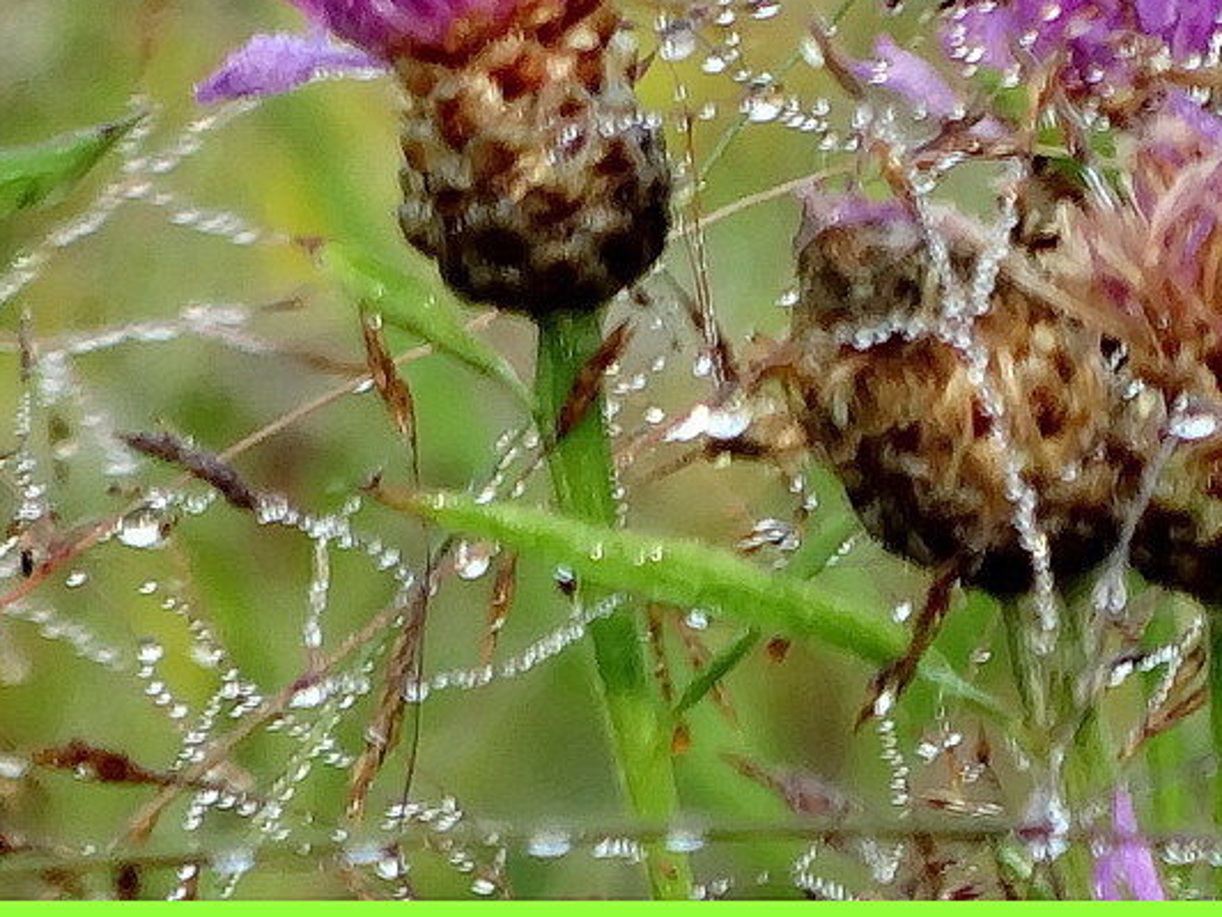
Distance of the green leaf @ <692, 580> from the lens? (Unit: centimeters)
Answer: Approximately 16.2 centimetres
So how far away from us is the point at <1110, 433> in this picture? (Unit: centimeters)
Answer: Approximately 16.6 centimetres
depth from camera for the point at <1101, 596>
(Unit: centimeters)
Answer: Approximately 17.0 centimetres
